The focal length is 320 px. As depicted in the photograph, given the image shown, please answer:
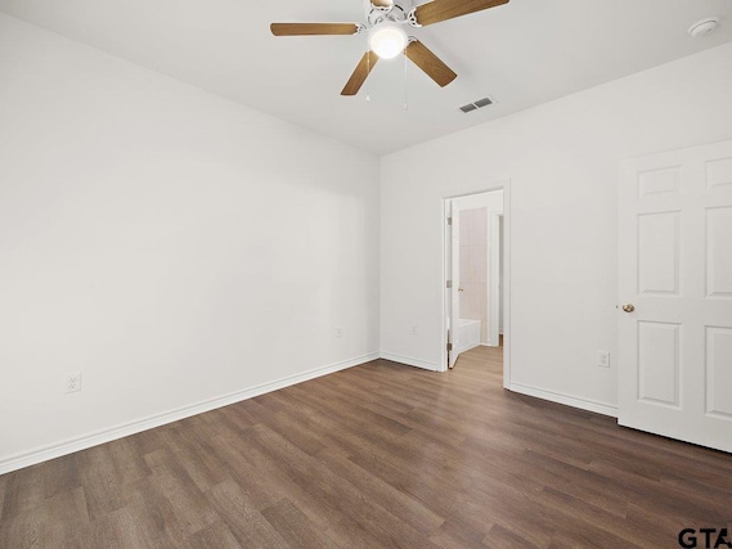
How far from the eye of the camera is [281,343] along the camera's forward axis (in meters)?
3.43

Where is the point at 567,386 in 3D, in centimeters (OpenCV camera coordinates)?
(185, 102, 287)

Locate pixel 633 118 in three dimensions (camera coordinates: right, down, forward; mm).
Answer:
(2178, -1266, 2527)

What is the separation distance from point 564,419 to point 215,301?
10.4 feet

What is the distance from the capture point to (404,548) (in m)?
1.43

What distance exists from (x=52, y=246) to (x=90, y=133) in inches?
33.1

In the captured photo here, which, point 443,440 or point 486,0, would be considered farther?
point 443,440

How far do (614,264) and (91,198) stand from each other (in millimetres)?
4083

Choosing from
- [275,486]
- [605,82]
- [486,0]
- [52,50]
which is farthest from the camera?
[605,82]

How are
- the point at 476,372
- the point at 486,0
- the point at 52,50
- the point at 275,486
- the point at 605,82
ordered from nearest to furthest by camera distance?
the point at 486,0 < the point at 275,486 < the point at 52,50 < the point at 605,82 < the point at 476,372

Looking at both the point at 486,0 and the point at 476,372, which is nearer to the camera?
the point at 486,0

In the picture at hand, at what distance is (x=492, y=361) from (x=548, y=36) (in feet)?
11.6

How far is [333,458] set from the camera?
84.1 inches

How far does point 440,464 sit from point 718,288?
2277mm

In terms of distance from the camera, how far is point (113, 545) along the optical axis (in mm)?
1504

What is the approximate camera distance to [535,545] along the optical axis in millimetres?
1427

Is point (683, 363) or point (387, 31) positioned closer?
point (387, 31)

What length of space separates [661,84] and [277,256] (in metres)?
3.61

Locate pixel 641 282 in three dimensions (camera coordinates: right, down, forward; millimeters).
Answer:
(2165, 60, 2440)

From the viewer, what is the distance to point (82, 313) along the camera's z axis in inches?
91.5

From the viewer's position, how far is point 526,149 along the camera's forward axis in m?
3.11

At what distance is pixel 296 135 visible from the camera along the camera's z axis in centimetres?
354

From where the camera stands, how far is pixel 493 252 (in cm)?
529
